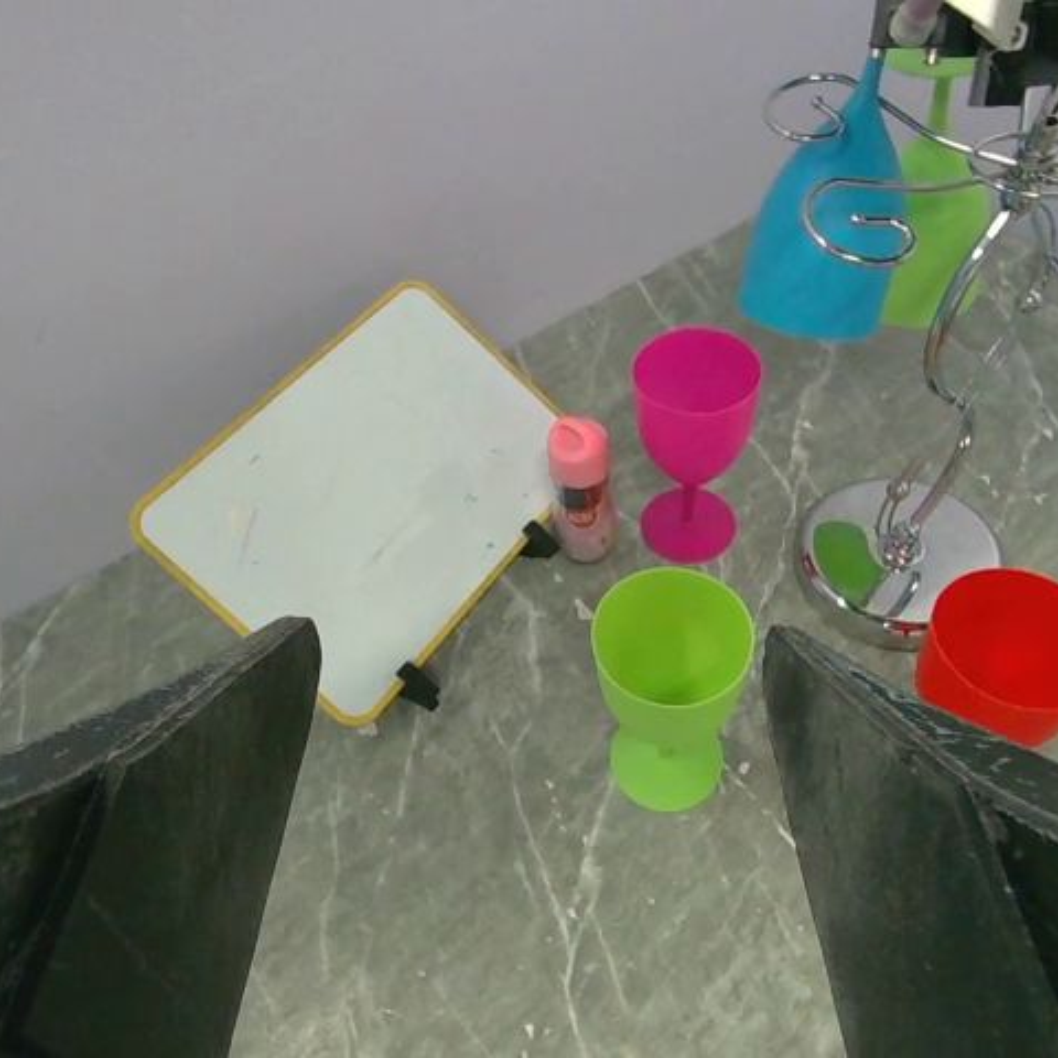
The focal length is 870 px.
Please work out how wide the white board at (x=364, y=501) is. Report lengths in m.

0.209 m

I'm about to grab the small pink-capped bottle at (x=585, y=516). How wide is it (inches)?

1.5 in

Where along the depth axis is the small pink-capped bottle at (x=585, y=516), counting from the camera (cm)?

62.9 cm

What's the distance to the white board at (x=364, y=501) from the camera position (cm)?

62.5 cm

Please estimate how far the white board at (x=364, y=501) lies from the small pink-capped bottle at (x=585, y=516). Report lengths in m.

0.160 m

